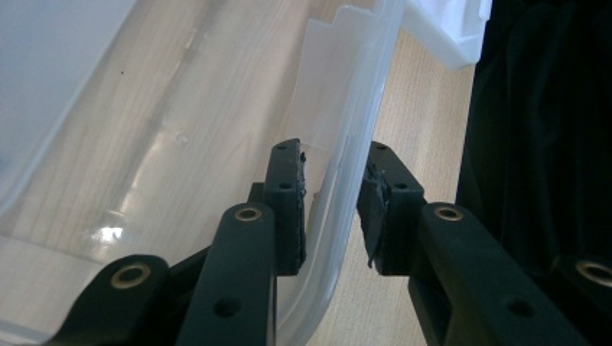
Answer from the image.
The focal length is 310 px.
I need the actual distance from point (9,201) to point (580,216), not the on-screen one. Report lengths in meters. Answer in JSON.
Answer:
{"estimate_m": 0.318}
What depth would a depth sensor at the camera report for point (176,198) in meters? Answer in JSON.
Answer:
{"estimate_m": 0.161}
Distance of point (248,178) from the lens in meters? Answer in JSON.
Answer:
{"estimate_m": 0.169}
